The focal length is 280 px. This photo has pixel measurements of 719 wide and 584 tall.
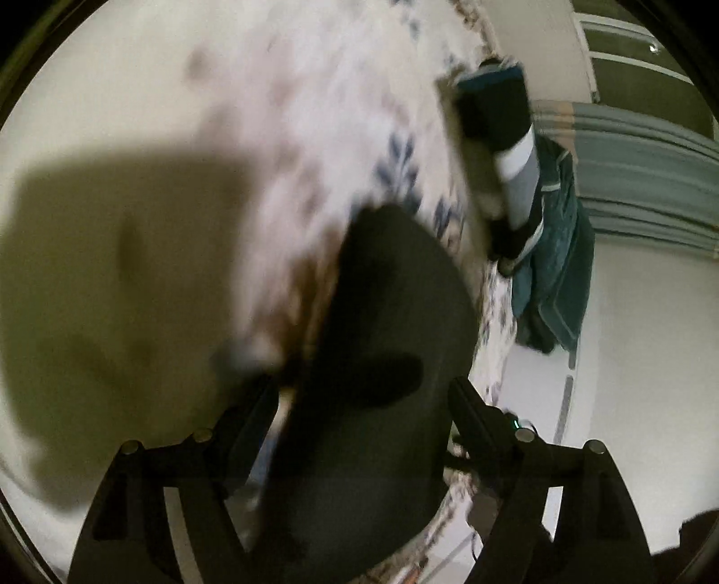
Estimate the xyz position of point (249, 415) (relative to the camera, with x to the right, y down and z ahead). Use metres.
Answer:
(-0.039, 0.038, 0.084)

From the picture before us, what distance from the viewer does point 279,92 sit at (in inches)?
3.59

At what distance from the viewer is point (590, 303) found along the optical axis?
107.4cm

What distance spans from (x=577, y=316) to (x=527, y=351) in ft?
0.938

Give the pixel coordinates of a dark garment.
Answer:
(382, 359)

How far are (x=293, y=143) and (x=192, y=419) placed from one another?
122mm

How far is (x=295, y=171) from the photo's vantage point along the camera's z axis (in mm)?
110

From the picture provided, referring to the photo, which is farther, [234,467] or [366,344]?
[366,344]

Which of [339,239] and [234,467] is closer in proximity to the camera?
[234,467]

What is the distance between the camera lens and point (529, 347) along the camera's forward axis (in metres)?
1.057

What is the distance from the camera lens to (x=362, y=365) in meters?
0.134

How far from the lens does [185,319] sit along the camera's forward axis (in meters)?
0.081

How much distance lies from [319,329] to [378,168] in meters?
0.105

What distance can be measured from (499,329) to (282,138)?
0.713 metres

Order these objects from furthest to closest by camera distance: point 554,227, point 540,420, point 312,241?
point 540,420 → point 554,227 → point 312,241

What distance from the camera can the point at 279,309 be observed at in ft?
0.376

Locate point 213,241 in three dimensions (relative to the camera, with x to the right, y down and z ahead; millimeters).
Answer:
(-53, -22, 86)

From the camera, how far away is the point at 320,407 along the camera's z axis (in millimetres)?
127

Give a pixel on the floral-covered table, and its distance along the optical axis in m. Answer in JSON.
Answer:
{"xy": [341, 134], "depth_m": 0.128}
